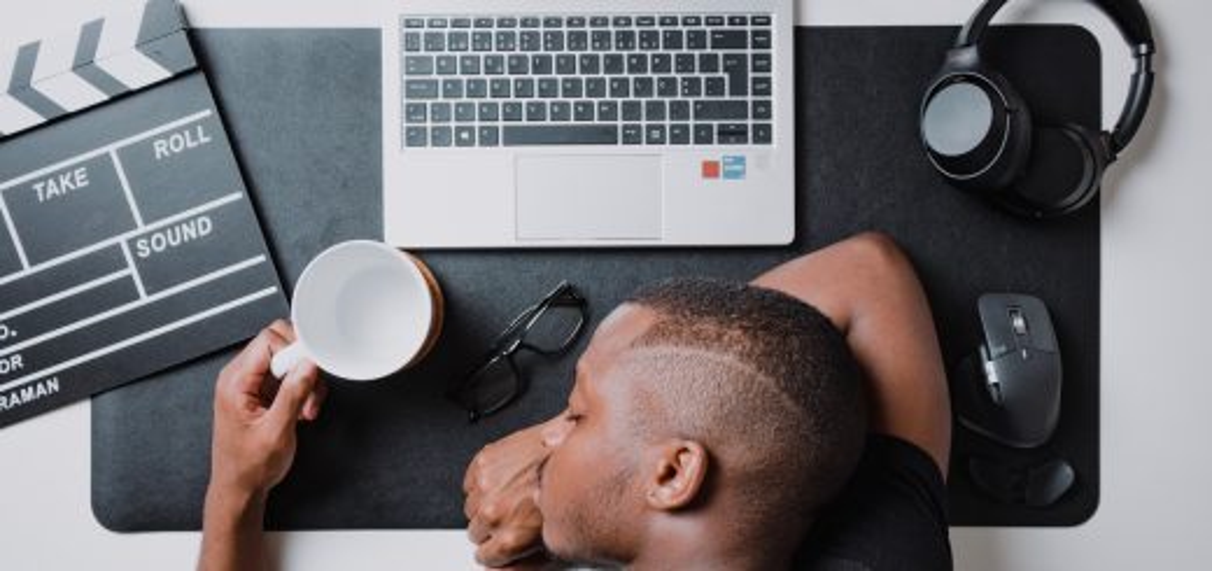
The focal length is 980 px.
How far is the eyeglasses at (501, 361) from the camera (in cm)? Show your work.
Opposite edges: (461, 408), (583, 293)
Actual span ~ 15.5 cm
Span in the image = sqrt((583 - 461)**2 + (408 - 293)**2) = 168 px
Distance = focal length * actual span / span in the image = 980 * 15.5 / 168 = 90.4 cm
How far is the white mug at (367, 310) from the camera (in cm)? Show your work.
Opposite edges: (290, 310), (443, 310)
Actual span ~ 13.5 cm
Span in the image = 443 - 290 = 153 px
Distance = focal length * actual span / span in the image = 980 * 13.5 / 153 = 86.5 cm
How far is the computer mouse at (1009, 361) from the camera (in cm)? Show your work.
Opposite edges: (1011, 293), (1012, 447)
Actual span ~ 13.8 cm
Span in the image = sqrt((1012 - 1011)**2 + (447 - 293)**2) = 154 px
Distance = focal length * actual span / span in the image = 980 * 13.8 / 154 = 87.8 cm
